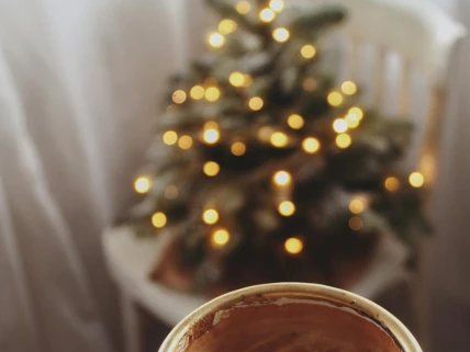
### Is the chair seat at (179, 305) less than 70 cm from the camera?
No.

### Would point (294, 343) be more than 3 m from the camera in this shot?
No.

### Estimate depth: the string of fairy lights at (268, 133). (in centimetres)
153.0

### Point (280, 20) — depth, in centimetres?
155.3

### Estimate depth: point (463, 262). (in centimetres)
198.5

